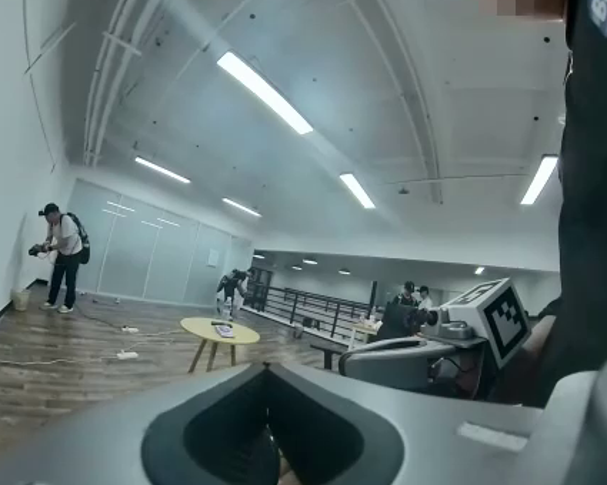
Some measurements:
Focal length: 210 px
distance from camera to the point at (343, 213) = 4.87 meters
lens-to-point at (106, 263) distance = 3.14 meters
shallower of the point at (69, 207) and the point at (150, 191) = the point at (69, 207)
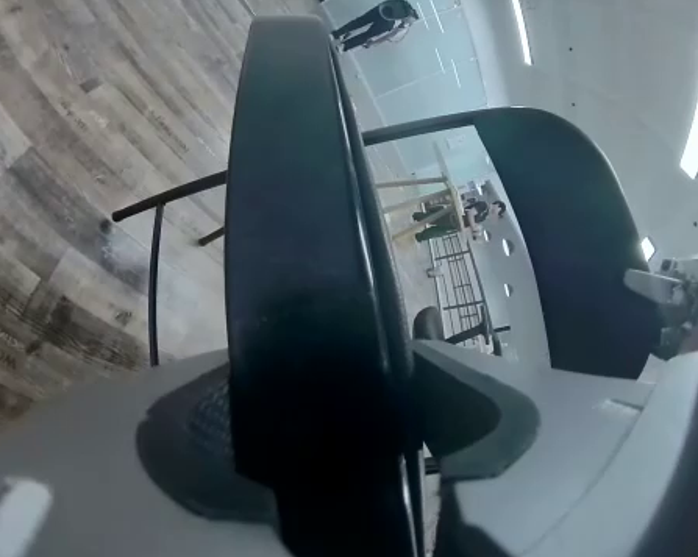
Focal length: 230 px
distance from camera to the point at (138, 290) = 0.43 meters
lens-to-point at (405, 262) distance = 2.83 meters
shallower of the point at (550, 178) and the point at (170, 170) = the point at (550, 178)
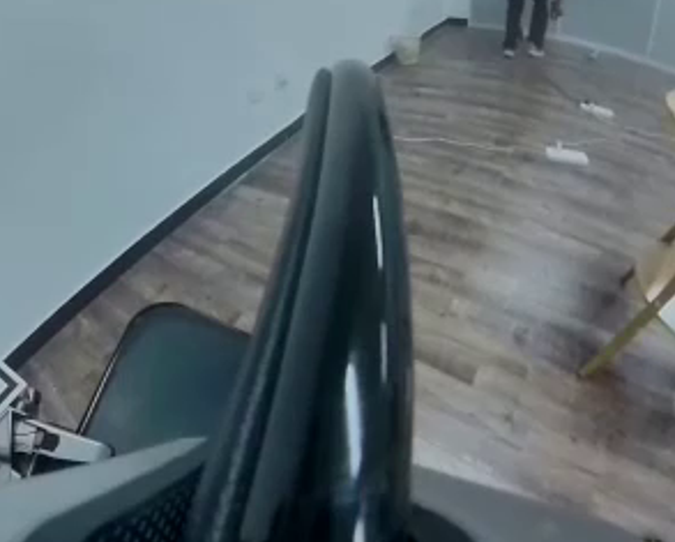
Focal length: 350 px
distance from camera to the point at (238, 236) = 1.37 meters
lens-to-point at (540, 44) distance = 2.74 meters
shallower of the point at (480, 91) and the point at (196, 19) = the point at (196, 19)
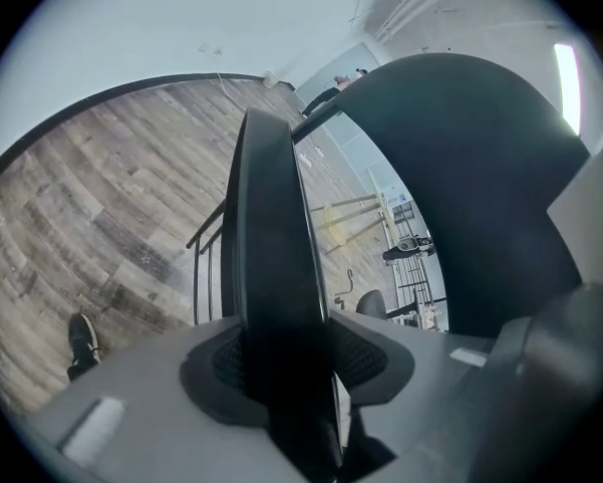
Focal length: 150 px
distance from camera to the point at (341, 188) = 2.64 meters
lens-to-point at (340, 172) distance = 3.02 meters
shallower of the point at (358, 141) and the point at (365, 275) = the point at (365, 275)
